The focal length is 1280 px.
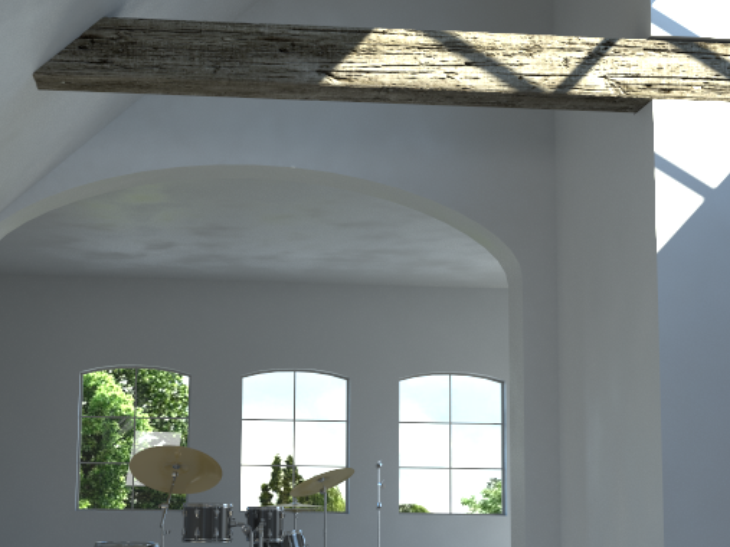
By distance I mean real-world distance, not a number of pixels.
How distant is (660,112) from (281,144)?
1.87 meters

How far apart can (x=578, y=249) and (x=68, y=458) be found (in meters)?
6.17

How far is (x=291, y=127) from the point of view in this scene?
20.0 feet

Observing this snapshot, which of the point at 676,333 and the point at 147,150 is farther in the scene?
the point at 147,150

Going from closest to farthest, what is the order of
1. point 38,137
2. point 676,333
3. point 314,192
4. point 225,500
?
point 676,333 < point 38,137 < point 314,192 < point 225,500

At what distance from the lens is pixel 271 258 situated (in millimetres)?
10113

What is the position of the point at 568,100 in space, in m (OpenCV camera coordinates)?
(0.78, -0.67, 5.04)

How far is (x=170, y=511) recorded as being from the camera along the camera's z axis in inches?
425

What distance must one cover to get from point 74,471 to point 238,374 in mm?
1626

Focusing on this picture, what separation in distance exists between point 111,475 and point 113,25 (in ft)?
22.0

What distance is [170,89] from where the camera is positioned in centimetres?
489

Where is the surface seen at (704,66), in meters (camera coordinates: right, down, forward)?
(1.31, -0.80, 5.08)

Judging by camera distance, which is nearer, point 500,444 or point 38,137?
point 38,137

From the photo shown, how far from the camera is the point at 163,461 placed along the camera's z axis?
8.33 m

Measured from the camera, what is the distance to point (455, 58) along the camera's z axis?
4941mm

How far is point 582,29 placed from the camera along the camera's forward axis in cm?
592

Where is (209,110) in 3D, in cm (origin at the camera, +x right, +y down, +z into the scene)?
(-74, -77, 606)

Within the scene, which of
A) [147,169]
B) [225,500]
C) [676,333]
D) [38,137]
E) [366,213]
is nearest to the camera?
[676,333]

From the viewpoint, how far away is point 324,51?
487 centimetres

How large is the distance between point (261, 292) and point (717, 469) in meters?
6.77

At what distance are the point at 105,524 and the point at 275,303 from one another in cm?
240

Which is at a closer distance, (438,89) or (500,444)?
(438,89)

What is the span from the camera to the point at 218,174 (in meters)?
6.21
